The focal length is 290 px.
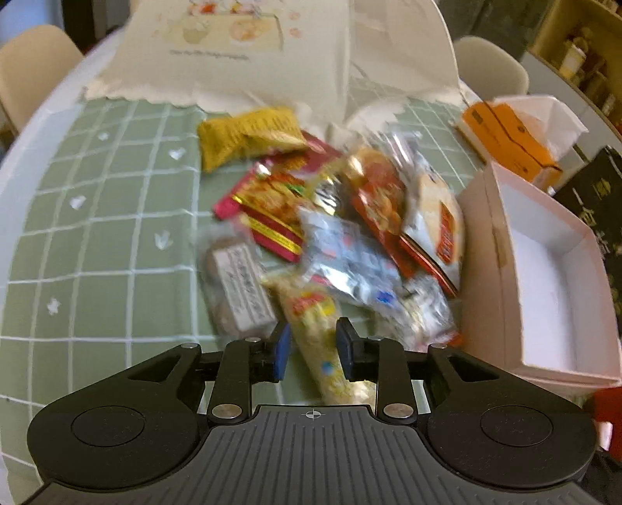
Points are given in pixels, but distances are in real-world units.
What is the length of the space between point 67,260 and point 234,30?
0.298 meters

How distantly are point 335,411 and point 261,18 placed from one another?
1.202 ft

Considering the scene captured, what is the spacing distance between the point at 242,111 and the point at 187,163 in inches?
3.92

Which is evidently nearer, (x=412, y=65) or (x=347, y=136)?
(x=347, y=136)

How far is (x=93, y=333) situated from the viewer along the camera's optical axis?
0.497ft

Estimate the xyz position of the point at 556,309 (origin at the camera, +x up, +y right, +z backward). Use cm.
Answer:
(-6.1, 28.3, -24.4)

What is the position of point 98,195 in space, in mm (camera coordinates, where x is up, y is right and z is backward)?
(55, -190, -204)

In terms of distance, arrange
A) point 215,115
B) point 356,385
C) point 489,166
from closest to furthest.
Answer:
point 356,385, point 489,166, point 215,115

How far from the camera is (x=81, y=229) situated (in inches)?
7.31

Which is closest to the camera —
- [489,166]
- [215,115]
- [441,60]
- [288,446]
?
[288,446]

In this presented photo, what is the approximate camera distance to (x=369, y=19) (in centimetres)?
54.2

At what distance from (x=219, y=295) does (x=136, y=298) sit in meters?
0.060

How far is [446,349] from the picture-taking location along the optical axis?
87mm

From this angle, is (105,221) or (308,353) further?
(105,221)

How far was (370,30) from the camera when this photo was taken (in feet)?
1.828

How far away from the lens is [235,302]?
0.607 feet

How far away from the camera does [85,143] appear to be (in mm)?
232

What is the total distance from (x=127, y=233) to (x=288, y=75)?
0.232m

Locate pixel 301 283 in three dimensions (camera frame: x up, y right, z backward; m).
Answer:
(-0.016, -0.007, -0.179)

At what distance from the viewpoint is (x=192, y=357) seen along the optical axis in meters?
0.082

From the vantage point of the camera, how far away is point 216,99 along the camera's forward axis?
0.289m

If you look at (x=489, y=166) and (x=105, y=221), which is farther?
(x=489, y=166)

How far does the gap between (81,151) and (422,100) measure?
49.1cm
